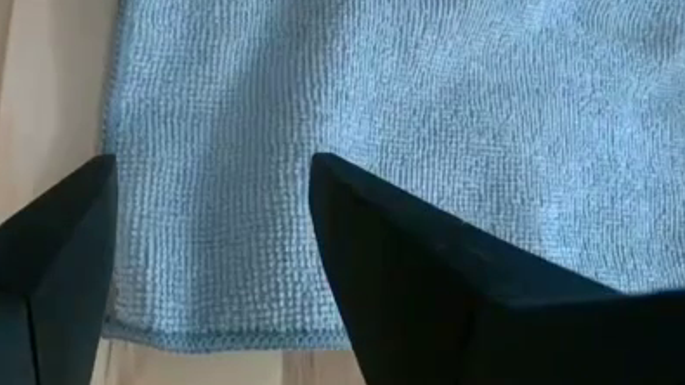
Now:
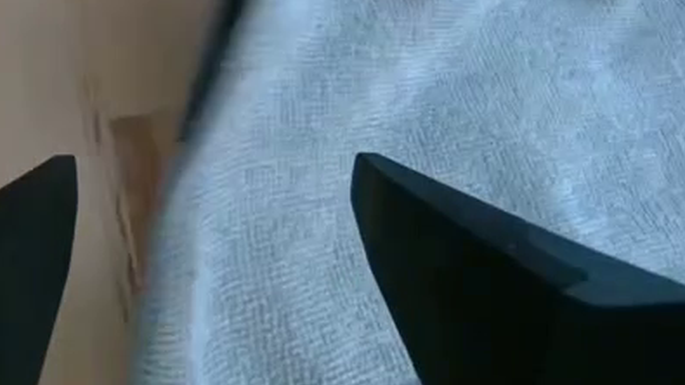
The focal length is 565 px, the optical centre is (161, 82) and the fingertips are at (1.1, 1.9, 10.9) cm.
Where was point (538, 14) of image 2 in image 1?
[590, 46]
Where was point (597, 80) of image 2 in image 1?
[622, 125]
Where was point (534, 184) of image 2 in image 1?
[524, 200]
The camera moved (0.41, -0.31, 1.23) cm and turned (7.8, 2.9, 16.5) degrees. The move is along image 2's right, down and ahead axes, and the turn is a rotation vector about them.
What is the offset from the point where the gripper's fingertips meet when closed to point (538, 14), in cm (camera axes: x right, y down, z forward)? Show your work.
Match in image 1: (590, 46)
Lens distortion: small, but the shift is too small to rely on once the turn is undone
Estimated depth ≈ 21.7 cm
Right of the camera ≈ 14.7 cm
Down from the camera ≈ -2.6 cm
From the fingertips = (right, down, depth) - fingertips = (14.7, -2.6, 21.7) - (1.1, 1.9, 10.9) = (13.6, -4.5, 10.8) cm
Between the fingers? no
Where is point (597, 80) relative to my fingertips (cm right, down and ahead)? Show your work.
Match in image 1: (622, 125)
Lens distortion: small, but the shift is too small to rely on once the turn is undone
Estimated depth ≈ 20.8 cm
Right of the camera ≈ 16.3 cm
Down from the camera ≈ -0.1 cm
From the fingertips = (right, down, depth) - fingertips = (16.3, -0.1, 20.8) - (1.1, 1.9, 10.9) = (15.2, -2.0, 9.9) cm
Between the fingers? no
